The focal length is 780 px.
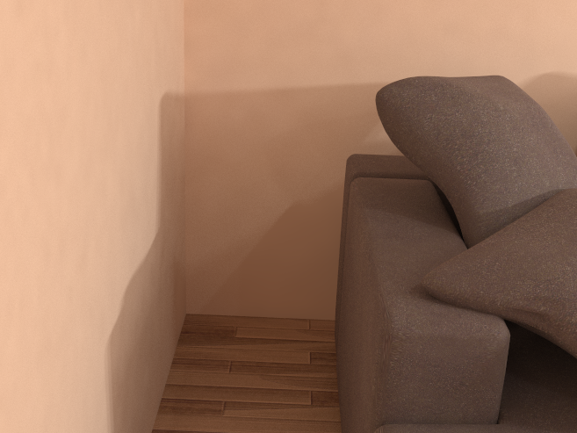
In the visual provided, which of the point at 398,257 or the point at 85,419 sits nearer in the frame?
the point at 85,419

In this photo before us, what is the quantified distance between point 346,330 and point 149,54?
0.96 m

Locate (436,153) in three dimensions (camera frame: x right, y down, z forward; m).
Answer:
(0.38, -0.16, 1.98)

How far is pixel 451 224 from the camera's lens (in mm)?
2059

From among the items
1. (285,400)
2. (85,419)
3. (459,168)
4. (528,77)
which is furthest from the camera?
(528,77)

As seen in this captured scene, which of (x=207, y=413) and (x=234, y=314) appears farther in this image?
(x=234, y=314)

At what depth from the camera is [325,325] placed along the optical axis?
3.09m

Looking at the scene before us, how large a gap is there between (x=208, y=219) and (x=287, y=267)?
36cm

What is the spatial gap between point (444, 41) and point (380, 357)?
1.54 meters

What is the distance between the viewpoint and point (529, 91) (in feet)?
9.20

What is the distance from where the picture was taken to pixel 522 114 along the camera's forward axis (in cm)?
213

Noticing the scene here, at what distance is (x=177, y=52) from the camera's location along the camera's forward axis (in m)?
2.62

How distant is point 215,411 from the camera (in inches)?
98.7

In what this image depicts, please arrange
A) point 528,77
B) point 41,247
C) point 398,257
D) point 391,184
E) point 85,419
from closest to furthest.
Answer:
1. point 41,247
2. point 85,419
3. point 398,257
4. point 391,184
5. point 528,77

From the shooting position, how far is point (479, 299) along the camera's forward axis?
1568 mm

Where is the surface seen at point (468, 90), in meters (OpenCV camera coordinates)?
(0.47, -0.33, 2.06)

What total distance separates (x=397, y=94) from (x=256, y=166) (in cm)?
100

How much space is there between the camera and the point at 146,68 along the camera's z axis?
2.06 metres

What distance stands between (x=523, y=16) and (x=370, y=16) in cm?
53

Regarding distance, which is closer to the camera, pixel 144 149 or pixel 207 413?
pixel 144 149

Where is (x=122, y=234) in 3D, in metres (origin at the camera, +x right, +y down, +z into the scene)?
(-0.39, 0.04, 1.84)

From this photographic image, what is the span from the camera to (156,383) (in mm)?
2450

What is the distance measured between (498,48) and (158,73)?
4.04ft
